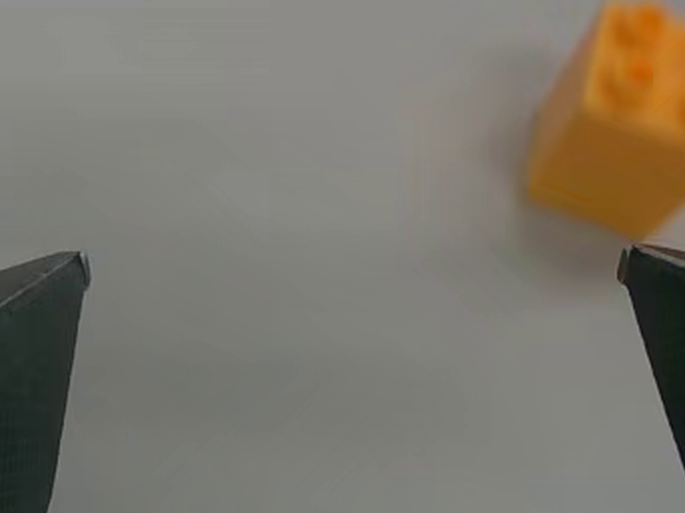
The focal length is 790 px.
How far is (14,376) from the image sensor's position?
0.235 ft

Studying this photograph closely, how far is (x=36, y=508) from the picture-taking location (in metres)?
0.075

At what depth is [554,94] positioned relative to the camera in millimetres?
175

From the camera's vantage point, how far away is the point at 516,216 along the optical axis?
16.6cm

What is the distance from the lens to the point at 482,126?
17.5cm

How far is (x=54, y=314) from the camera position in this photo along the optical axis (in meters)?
0.086

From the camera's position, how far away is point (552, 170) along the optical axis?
16.3cm

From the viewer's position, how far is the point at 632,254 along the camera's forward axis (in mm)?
104

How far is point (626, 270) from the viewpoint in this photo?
0.105 m
